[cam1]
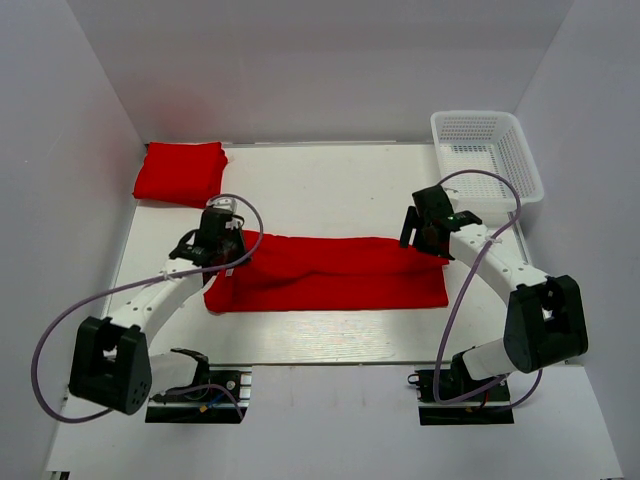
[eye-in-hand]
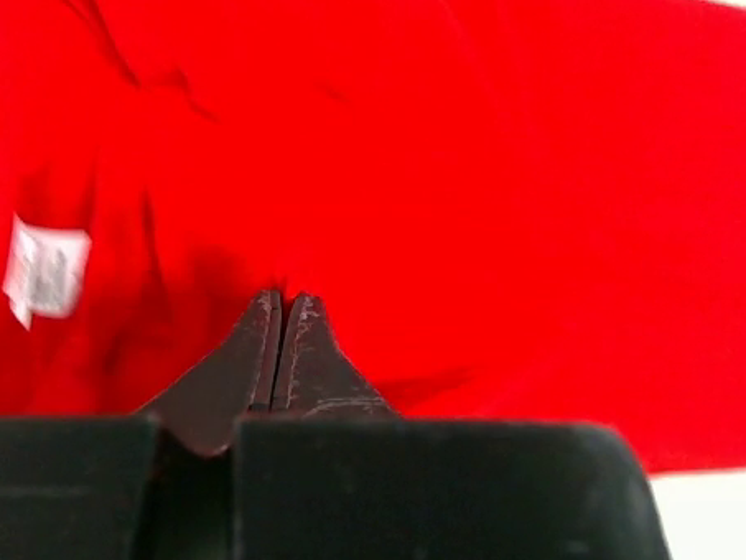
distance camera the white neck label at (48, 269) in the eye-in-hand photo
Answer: Estimated at 0.195 m.
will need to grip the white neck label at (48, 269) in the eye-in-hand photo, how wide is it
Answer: Maybe 0.023 m.
